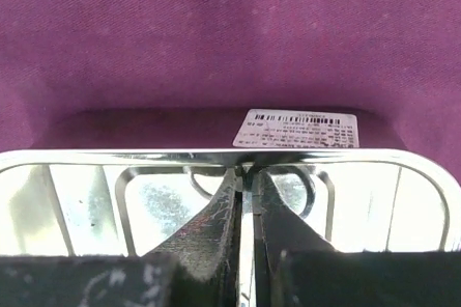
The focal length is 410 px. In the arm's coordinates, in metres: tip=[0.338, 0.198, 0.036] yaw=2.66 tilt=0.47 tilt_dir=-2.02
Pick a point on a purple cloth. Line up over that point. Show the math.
Purple cloth: at (420, 0)
Spot straight below the gripper: (253, 158)
Offset right in the picture ≈ 0.056 m
Offset up in the picture ≈ 0.063 m
Picture right, in the arm's axes = (cos(yaw), sin(yaw)) = (cos(2.66), sin(2.66)) = (-0.886, 0.463)
Picture up, in the arm's axes = (-sin(yaw), cos(yaw)) = (-0.463, -0.886)
Move = offset right × picture right + offset up × picture up = 0.056 × (-0.886, 0.463) + 0.063 × (-0.463, -0.886) = (-0.079, -0.030) m
Goal = tip + move = (0.338, 0.198) + (-0.079, -0.030) = (0.259, 0.168) m
Distance to move = √((-0.079)² + (-0.030)²) = 0.085 m
Lined up already (within 0.02 m)? 0.085 ≥ 0.02, so no
